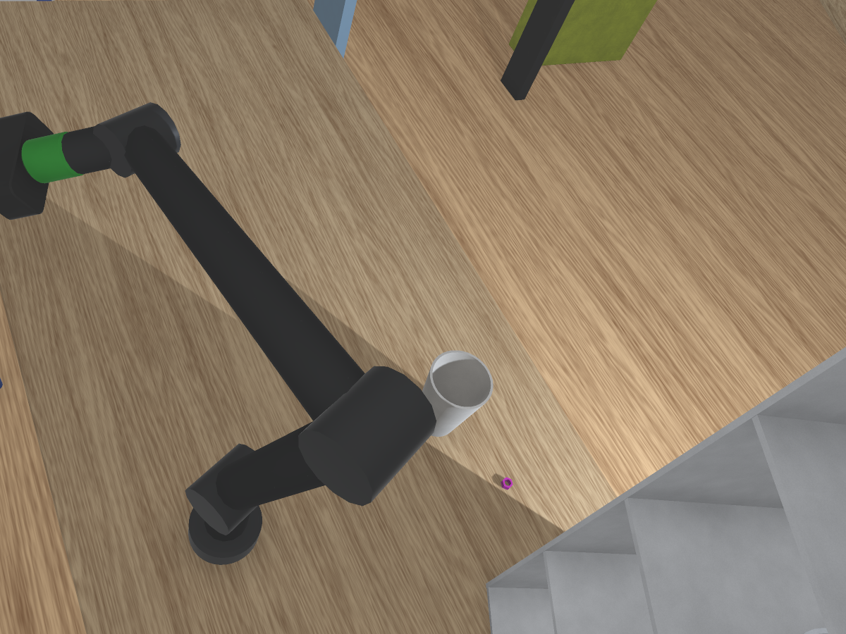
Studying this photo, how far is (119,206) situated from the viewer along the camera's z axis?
916 millimetres

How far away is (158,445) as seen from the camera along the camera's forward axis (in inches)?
29.51

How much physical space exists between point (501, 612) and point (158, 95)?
0.91 m

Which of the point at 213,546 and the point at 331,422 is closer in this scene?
the point at 331,422

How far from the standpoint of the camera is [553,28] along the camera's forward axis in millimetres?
2438

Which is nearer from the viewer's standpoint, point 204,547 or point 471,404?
point 204,547

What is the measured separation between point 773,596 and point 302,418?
52.6 cm

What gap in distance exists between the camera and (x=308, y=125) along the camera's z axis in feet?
3.67

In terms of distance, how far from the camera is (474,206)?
7.426 ft

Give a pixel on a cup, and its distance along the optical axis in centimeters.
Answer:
(457, 387), 86.1 centimeters

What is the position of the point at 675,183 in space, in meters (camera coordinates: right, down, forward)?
(1.024, -0.541, 2.698)

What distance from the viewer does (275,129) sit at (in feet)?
3.58

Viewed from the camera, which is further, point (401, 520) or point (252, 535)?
point (401, 520)

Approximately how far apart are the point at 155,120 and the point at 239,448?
0.34 meters

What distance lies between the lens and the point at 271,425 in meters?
0.80

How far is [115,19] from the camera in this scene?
1126 mm

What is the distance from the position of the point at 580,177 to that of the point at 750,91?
57.34 inches

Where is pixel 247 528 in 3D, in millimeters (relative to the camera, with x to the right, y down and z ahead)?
(-183, 221, 694)
